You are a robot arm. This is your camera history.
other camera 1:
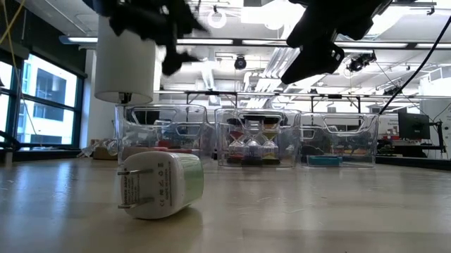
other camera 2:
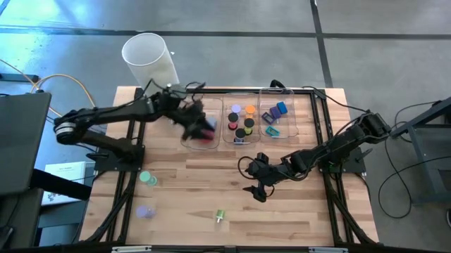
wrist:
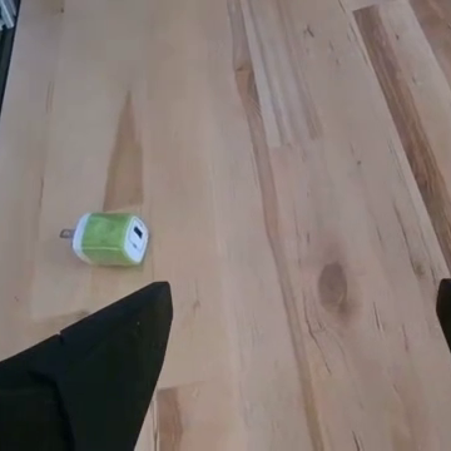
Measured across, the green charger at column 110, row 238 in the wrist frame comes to 4.5 cm.
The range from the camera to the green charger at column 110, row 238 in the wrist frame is 24.6 cm.
